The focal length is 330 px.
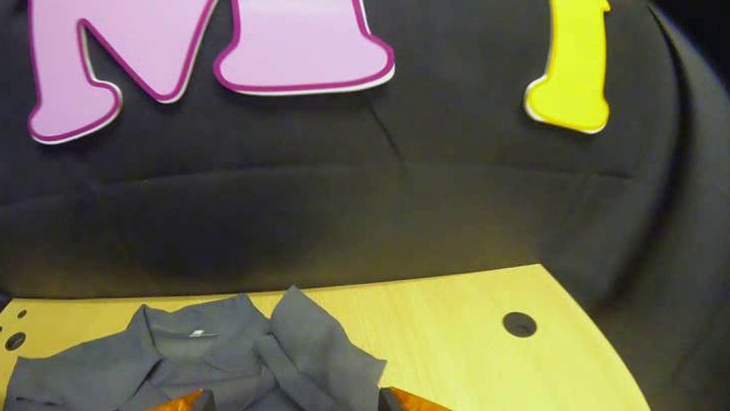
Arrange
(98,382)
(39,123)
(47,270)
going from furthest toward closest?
(47,270) > (98,382) > (39,123)

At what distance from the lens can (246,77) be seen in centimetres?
23.7

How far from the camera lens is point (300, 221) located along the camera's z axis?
1.215 ft

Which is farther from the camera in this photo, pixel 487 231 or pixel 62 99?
pixel 487 231

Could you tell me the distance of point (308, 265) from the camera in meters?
0.427

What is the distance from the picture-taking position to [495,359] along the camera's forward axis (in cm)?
33.4

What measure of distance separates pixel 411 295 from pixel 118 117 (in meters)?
0.450

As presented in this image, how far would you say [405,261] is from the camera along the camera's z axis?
0.462 m

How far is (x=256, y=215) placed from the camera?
34.9 centimetres

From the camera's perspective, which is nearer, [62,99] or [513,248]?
[62,99]

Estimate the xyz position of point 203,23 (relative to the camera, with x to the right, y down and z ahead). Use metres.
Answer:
(-0.110, -0.172, 0.194)

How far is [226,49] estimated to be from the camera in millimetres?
218

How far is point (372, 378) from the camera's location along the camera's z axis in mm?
288

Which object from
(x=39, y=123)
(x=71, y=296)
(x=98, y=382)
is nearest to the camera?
(x=39, y=123)

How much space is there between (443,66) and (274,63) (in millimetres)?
156

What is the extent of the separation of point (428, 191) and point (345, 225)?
111mm

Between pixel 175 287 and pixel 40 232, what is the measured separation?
231 mm

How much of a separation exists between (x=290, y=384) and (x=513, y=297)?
35.8cm

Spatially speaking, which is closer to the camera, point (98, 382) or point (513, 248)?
point (98, 382)

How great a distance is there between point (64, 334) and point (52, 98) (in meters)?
0.424

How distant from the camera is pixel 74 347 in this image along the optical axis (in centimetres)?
27.5

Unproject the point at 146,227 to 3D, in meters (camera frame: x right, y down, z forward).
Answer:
(-0.254, 0.020, 0.316)

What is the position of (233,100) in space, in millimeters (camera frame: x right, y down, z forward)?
(-108, -110, 254)
